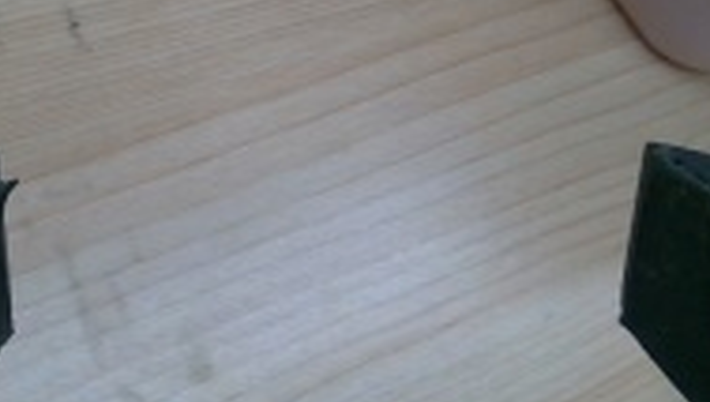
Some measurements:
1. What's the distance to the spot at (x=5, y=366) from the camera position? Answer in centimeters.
Around 17.6 cm.
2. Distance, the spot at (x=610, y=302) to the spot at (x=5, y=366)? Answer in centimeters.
Around 14.7 cm.
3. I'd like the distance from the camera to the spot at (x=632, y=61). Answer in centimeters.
Around 25.2 cm.
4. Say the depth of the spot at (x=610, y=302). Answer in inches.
Around 8.5 in.
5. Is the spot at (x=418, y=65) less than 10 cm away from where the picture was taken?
No.
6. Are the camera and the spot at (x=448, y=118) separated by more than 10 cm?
Yes.
